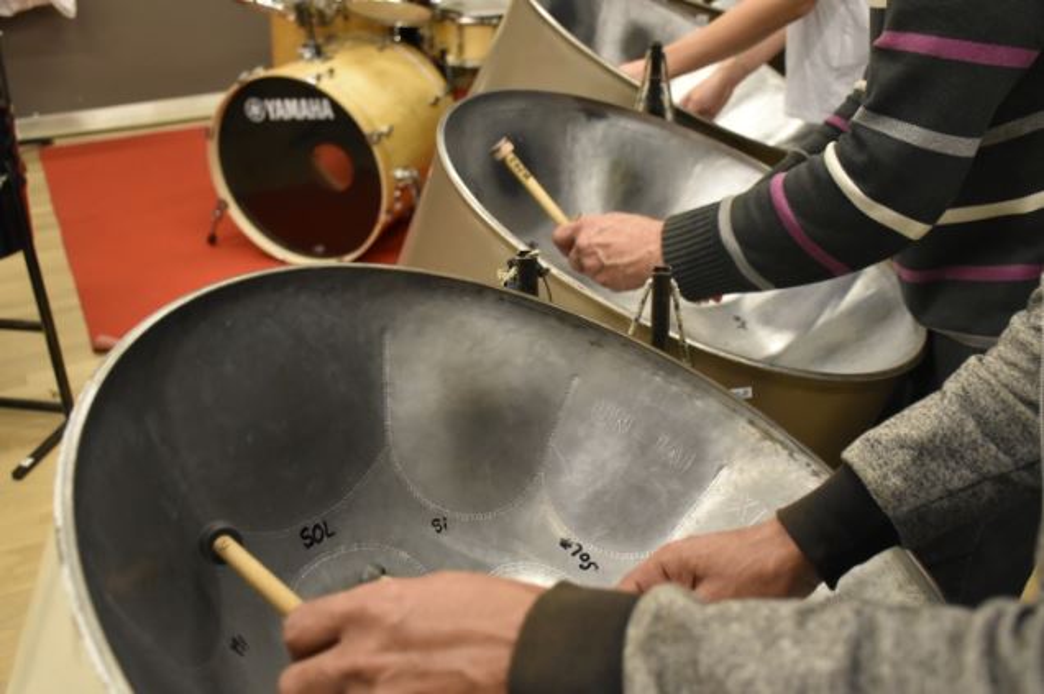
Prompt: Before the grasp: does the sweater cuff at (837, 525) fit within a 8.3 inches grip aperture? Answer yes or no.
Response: yes

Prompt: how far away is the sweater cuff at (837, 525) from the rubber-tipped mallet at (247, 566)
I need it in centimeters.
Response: approx. 40.3 centimeters

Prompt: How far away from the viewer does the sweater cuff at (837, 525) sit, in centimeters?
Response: approx. 113.2 centimeters

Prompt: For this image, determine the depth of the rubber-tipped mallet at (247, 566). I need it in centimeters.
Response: approx. 111.6 centimeters

